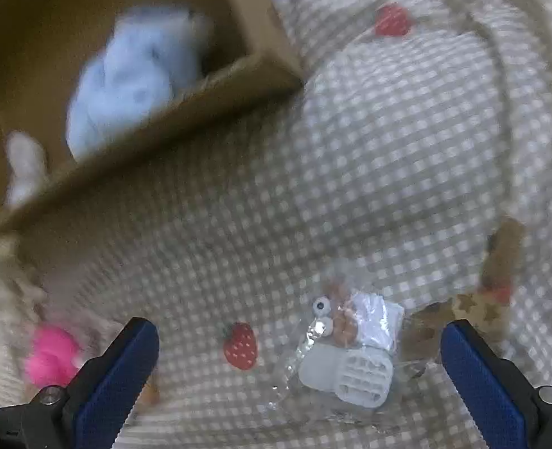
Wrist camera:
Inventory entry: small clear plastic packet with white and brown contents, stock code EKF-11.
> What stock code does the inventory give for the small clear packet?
The inventory lists the packet under stock code EKF-11.
> Estimate the distance between the camera and the spot at pixel (548, 337). Reply in plain English.
The spot at pixel (548, 337) sits 10.5cm from the camera.
> I need to know which is nearer the camera, the spot at pixel (322, 299) or the spot seen at (528, 117). Reply in plain English.
From the camera's viewpoint, the closer of the spot at pixel (322, 299) and the spot seen at (528, 117) is the spot seen at (528, 117).
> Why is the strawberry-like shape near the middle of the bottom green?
It's not green; it's red.
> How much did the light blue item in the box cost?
Can't tell from the photo.
> Of the spot at pixel (542, 269) and the spot at pixel (376, 79), which sits deeper in the scene? Reply in plain English.
Ranking the spot at pixel (542, 269) and the spot at pixel (376, 79) by depth, the farther comes out as the spot at pixel (376, 79).
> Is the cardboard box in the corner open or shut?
The cardboard box is open.
